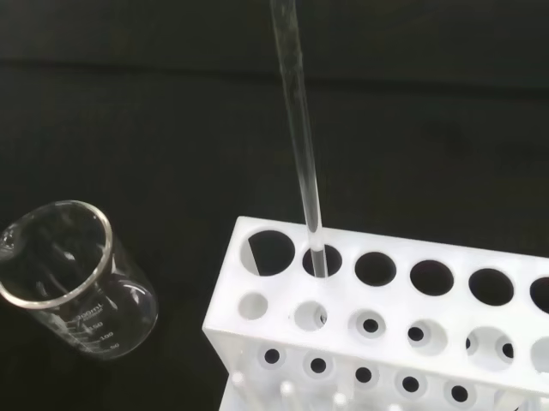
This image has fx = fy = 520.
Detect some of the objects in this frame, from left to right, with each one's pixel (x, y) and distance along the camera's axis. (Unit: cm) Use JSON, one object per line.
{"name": "glass beaker", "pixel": [63, 263], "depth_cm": 33.2}
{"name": "white test tube rack", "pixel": [400, 324], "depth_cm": 25.7}

